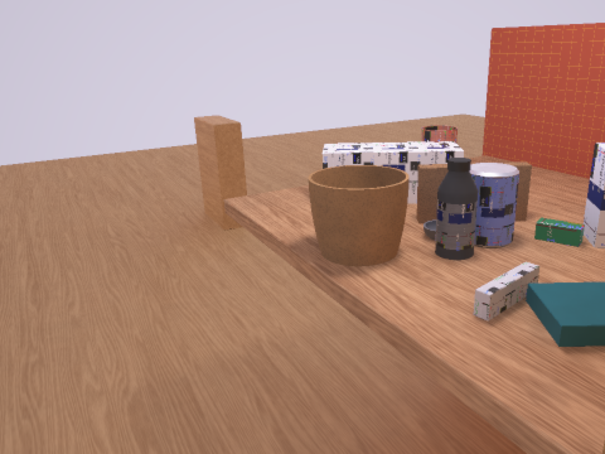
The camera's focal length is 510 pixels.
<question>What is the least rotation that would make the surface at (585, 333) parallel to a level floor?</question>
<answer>Approx. 90 degrees</answer>
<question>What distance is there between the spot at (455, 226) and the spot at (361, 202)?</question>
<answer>Approx. 13.7cm</answer>
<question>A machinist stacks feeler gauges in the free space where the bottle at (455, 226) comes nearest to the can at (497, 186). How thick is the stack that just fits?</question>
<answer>Approx. 1.0cm</answer>
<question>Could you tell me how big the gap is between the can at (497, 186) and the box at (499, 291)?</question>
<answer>Approx. 11.5cm</answer>
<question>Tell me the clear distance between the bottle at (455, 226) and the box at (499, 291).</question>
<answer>Approx. 9.6cm</answer>
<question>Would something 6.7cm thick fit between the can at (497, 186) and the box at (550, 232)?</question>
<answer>No</answer>
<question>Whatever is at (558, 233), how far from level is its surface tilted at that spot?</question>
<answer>Approx. 90 degrees</answer>
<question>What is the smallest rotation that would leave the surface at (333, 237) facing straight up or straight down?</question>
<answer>Approx. 81 degrees</answer>
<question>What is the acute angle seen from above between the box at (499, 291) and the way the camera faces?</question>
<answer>Approx. 53 degrees</answer>
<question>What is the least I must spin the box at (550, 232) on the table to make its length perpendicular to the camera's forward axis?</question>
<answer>Approx. 39 degrees</answer>
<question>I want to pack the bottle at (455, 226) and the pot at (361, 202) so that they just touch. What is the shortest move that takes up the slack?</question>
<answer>Approx. 3.9cm</answer>
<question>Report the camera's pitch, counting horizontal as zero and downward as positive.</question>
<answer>Approx. 19 degrees</answer>
